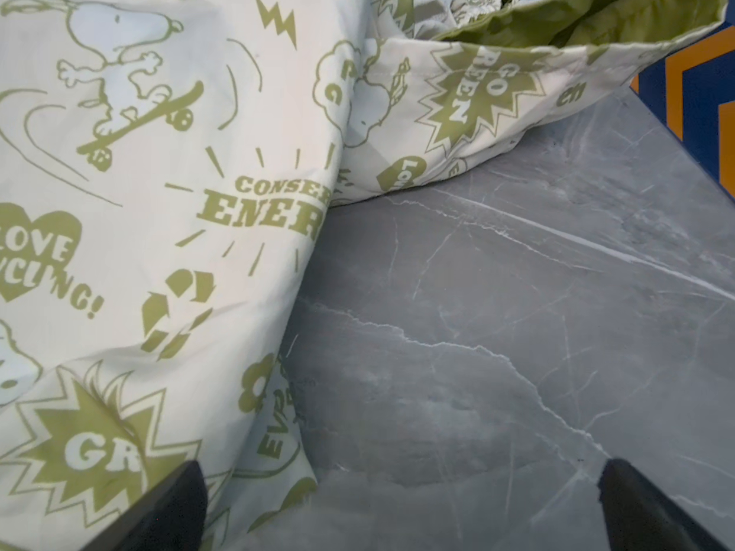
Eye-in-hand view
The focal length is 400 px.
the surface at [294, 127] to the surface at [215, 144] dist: 0.028 metres
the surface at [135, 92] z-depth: 0.139 metres
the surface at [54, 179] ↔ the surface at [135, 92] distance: 0.038 metres
